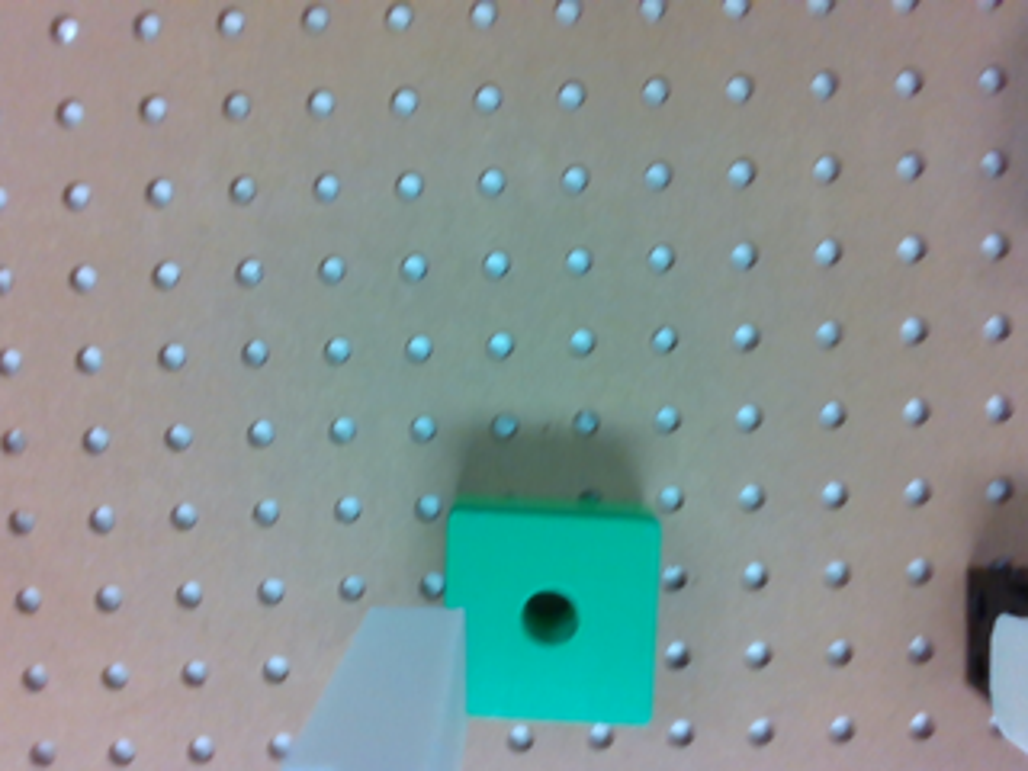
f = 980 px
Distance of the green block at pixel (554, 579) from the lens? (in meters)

0.277m

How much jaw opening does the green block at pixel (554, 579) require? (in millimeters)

59mm

